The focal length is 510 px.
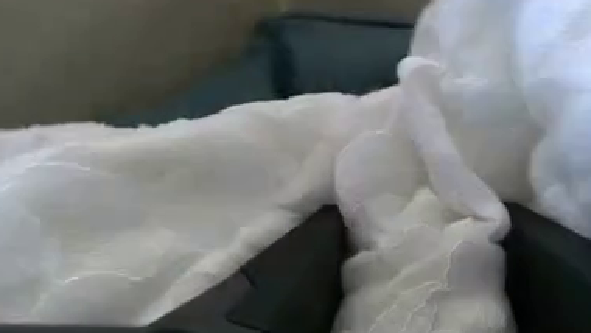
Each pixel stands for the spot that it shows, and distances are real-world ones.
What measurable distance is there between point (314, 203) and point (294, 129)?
0.057 ft

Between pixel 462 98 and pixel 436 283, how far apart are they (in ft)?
0.118

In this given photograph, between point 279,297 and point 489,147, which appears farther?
point 489,147

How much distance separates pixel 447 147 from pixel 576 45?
0.029 m

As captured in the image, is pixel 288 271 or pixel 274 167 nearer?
pixel 288 271

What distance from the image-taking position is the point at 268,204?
10.6cm

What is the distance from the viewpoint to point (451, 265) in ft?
0.266

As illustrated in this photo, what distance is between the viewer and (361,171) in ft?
0.320

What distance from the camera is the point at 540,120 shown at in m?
0.087

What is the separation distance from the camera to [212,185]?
108 millimetres

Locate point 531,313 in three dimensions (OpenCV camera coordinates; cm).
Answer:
(4.0, 2.5, 8.1)

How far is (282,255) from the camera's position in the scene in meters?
0.079

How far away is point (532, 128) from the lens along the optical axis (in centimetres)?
8.9

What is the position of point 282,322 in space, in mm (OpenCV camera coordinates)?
(-1, 19, 63)

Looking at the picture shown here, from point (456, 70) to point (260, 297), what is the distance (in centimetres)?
6.0

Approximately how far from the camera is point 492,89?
0.301ft
